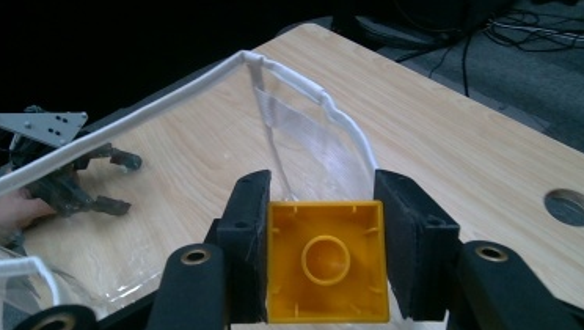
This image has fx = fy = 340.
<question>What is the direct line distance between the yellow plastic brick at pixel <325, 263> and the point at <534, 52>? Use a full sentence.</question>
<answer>The distance from the yellow plastic brick at pixel <325, 263> to the point at <534, 52> is 196.9 cm.</answer>
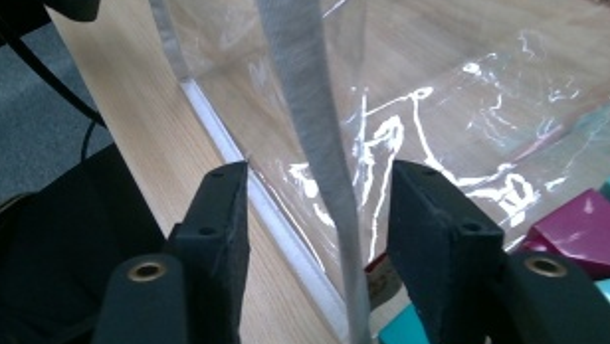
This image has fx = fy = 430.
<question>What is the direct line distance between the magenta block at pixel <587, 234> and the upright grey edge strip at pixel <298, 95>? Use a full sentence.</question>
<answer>The distance from the magenta block at pixel <587, 234> to the upright grey edge strip at pixel <298, 95> is 12.6 cm.</answer>
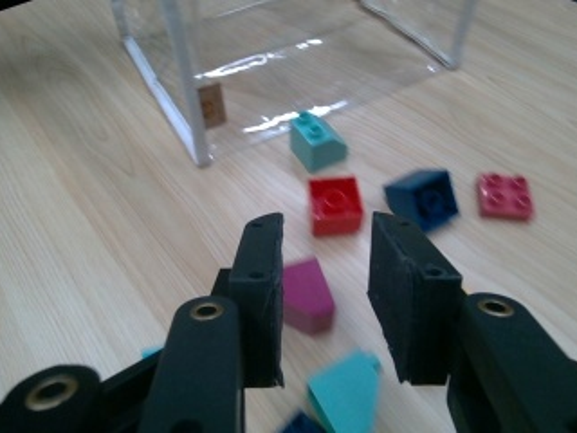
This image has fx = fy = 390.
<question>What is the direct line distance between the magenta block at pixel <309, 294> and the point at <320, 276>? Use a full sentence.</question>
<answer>The distance from the magenta block at pixel <309, 294> to the point at <320, 276> is 1.2 cm.</answer>
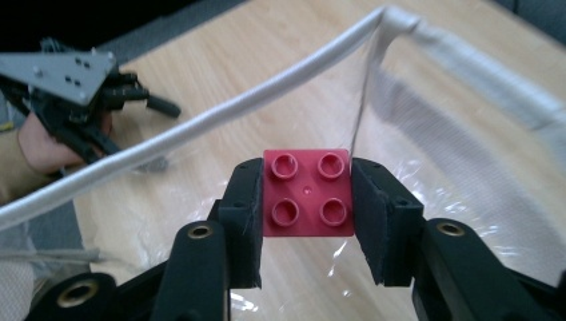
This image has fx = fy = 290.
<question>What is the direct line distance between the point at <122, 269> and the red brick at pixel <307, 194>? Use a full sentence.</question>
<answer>The distance from the point at <122, 269> to the red brick at pixel <307, 194> is 28.3 cm.</answer>
